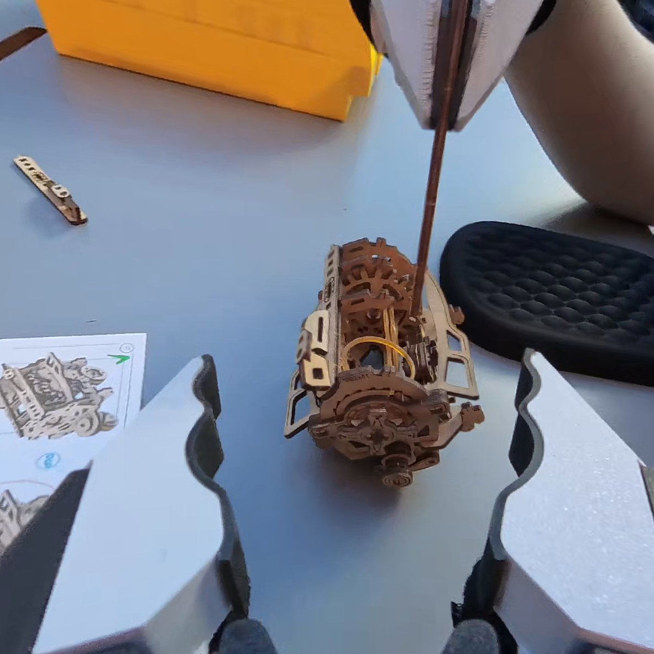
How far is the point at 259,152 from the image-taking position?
39.6 cm

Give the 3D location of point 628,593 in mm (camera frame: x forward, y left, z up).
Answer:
(55, -44, -39)

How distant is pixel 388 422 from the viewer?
0.157 metres

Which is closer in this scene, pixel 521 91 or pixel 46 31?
pixel 521 91

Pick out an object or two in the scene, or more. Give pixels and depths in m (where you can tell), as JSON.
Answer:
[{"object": "thin wooden strip", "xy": [434, 187], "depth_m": 0.135}, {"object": "brown wooden gear model", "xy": [380, 365]}, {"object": "black mat", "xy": [558, 296], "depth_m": 0.280}, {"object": "grey table", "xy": [184, 261], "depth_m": 0.291}]

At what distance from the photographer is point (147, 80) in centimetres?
45.9

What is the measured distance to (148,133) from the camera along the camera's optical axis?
1.291 feet

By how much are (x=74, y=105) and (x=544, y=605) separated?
0.470 meters

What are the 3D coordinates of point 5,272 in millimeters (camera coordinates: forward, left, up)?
(270, 172, 26)

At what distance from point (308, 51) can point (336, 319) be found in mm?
327

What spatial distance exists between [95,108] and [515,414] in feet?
1.319

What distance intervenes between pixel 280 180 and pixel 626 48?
0.237 m

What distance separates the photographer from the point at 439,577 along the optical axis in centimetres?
16.8

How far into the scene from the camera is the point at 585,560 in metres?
0.061

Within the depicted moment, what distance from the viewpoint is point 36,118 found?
0.388 m

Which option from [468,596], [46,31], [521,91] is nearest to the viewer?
[468,596]

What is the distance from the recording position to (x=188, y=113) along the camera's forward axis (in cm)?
42.7
